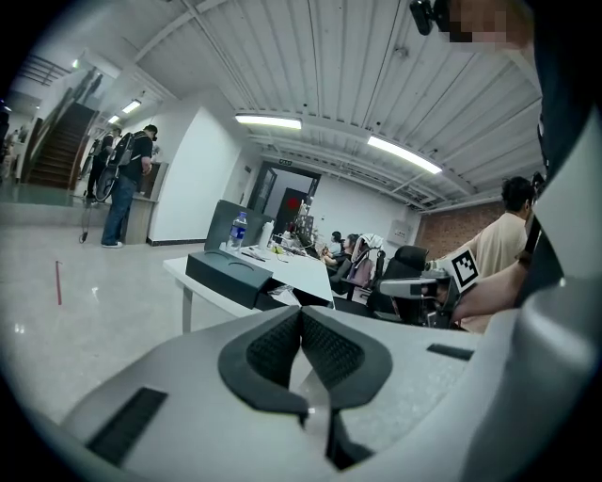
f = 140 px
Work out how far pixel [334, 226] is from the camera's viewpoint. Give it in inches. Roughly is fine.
153 inches
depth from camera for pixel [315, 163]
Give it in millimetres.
3542 millimetres
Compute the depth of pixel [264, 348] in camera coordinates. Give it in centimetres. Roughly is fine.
6 centimetres
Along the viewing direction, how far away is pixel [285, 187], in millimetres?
4114 millimetres
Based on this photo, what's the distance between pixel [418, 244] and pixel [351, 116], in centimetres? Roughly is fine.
353 centimetres
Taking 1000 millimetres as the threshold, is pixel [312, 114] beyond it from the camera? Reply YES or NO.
YES
